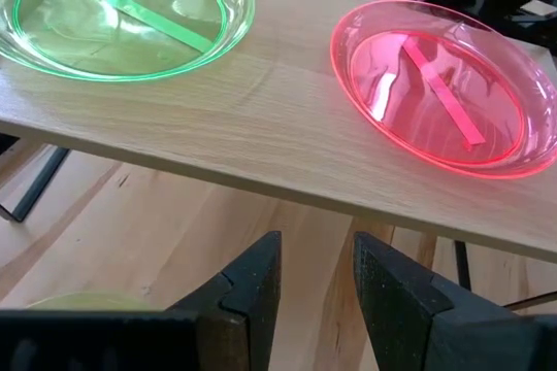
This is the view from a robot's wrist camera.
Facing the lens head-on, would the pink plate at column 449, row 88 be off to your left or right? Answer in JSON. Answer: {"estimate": "left"}
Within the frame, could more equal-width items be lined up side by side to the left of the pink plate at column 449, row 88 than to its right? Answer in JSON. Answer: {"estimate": "yes"}
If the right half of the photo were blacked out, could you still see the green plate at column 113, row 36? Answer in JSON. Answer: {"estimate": "yes"}
